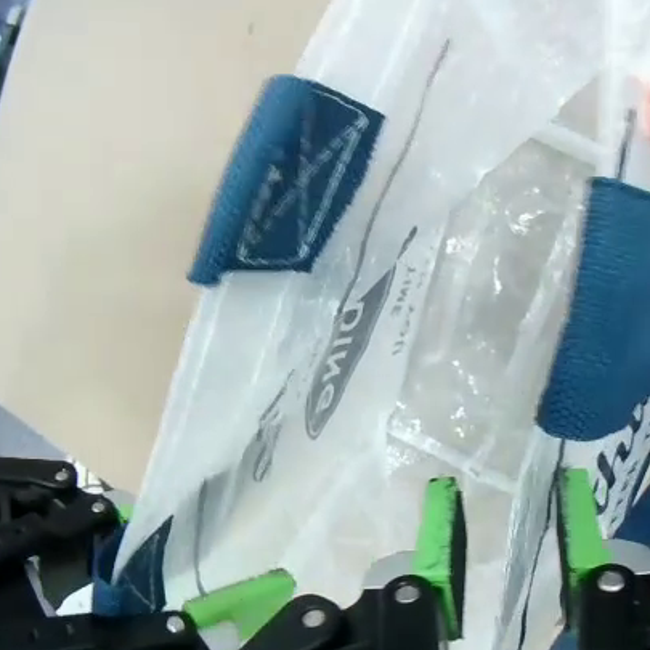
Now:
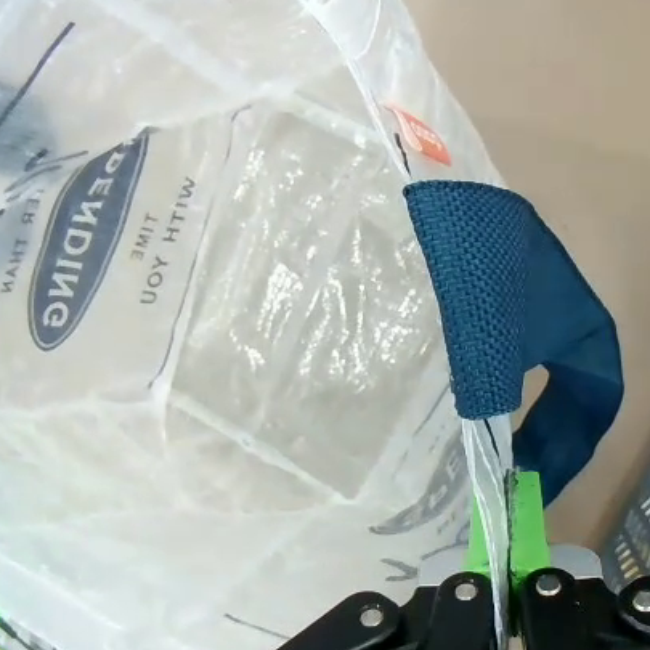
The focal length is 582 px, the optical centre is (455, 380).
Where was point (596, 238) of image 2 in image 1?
out of view
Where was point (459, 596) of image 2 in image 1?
on the gripper
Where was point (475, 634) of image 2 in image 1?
on the gripper
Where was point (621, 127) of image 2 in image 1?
out of view
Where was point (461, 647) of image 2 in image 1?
on the gripper
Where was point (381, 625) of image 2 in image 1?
on the gripper
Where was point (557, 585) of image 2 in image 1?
on the gripper
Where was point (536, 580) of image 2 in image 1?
on the gripper
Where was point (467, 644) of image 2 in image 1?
on the gripper
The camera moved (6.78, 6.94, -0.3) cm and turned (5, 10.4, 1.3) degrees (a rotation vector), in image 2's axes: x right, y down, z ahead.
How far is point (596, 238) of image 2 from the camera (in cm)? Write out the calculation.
In image 1: out of view, so can't triangulate
Depth by eye ≈ 37.6 cm
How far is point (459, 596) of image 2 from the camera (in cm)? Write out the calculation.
In image 1: it moves with the camera, so can't triangulate
Depth by eye ≈ 10.0 cm
